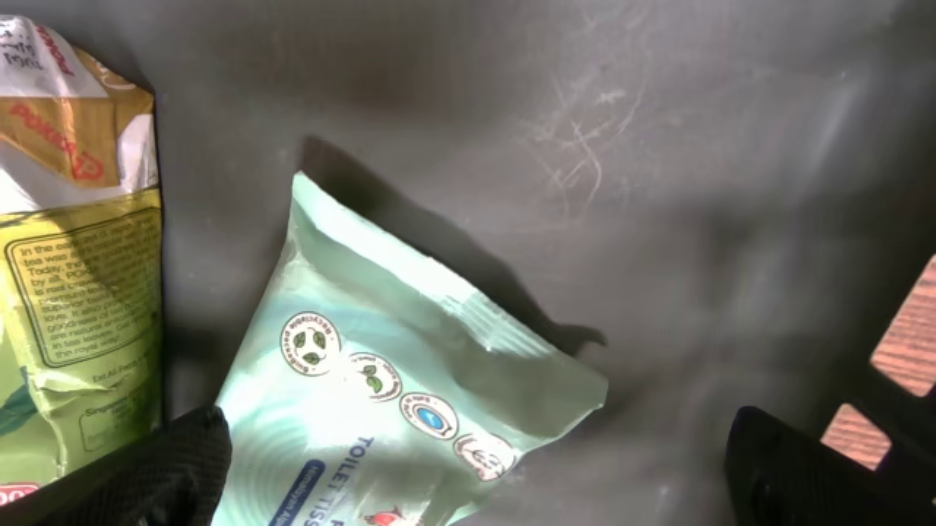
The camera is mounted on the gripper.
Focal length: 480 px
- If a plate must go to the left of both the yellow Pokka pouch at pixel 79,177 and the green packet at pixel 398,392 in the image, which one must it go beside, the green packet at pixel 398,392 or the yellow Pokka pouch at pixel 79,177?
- The yellow Pokka pouch.
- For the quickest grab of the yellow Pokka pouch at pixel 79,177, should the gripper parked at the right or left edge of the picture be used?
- Left.
